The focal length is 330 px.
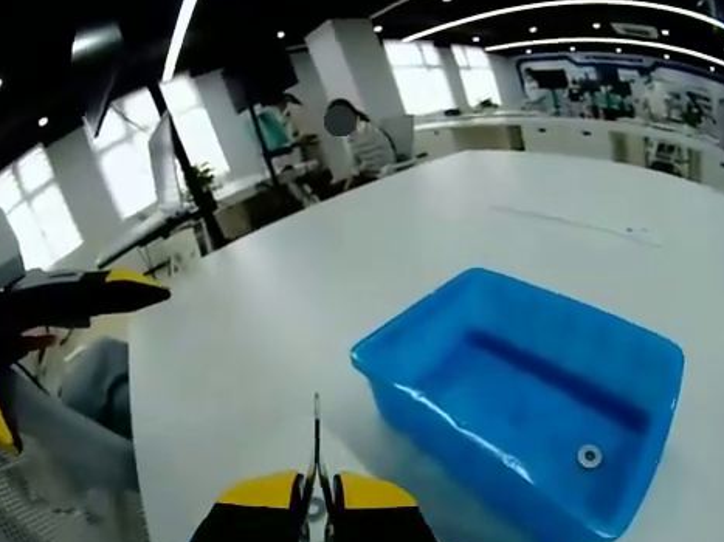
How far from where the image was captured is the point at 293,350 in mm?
284

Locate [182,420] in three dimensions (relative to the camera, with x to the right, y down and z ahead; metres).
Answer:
(-0.149, 0.124, 0.223)

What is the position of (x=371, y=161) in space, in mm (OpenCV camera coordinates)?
(80, -756, 2179)

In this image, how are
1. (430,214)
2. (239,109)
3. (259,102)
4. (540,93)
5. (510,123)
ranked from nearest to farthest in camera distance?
1. (430,214)
2. (259,102)
3. (239,109)
4. (510,123)
5. (540,93)

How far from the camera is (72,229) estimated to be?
9.552 ft

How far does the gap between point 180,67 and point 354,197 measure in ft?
14.21

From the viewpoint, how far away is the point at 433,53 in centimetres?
514.9

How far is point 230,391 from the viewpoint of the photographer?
0.25 meters

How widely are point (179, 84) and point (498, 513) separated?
4920 mm

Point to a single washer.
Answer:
(588, 456)

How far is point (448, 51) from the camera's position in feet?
17.49

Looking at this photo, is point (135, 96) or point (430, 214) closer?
point (430, 214)

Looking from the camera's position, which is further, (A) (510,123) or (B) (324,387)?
(A) (510,123)

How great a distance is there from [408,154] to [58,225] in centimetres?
412.9

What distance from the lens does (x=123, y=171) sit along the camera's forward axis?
3217mm

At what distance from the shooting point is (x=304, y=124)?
7.970 ft

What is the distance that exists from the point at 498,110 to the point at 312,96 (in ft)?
10.48

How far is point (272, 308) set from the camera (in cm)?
36.8
